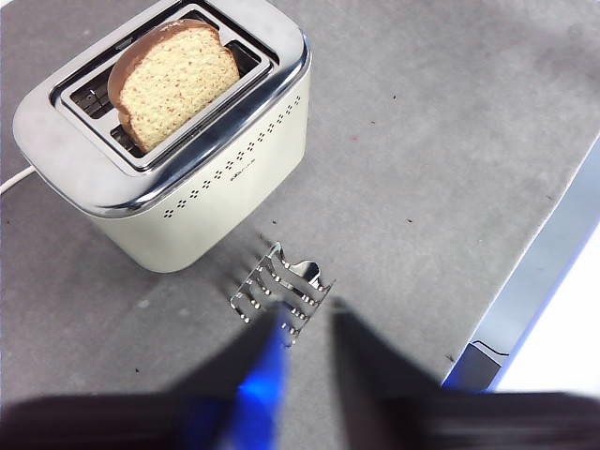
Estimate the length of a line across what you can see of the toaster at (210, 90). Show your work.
Real size ≈ 24.9 cm
Endpoints: (77, 207), (290, 21)
Apparent size = √((290 − 77)² + (207 − 21)²) = 283 px
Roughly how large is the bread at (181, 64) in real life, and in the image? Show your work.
Real size ≈ 10.1 cm
Endpoints: (118, 115), (218, 36)
Apparent size = √((218 − 118)² + (115 − 36)²) = 127 px
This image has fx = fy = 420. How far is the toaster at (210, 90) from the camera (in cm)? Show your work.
Depth = focal length × real size / apparent size = 420 × 24.9 / 283 = 37.0 cm
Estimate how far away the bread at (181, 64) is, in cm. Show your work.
Depth = focal length × real size / apparent size = 420 × 10.1 / 127 = 33.4 cm
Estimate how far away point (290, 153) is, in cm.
47.4
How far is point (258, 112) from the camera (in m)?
0.36
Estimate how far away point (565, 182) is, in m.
0.55
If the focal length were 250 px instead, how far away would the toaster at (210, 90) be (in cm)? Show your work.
Depth = focal length × real size / apparent size = 250 × 24.9 / 283 = 22.0 cm
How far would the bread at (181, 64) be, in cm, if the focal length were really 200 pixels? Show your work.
Depth = focal length × real size / apparent size = 200 × 10.1 / 127 = 15.9 cm
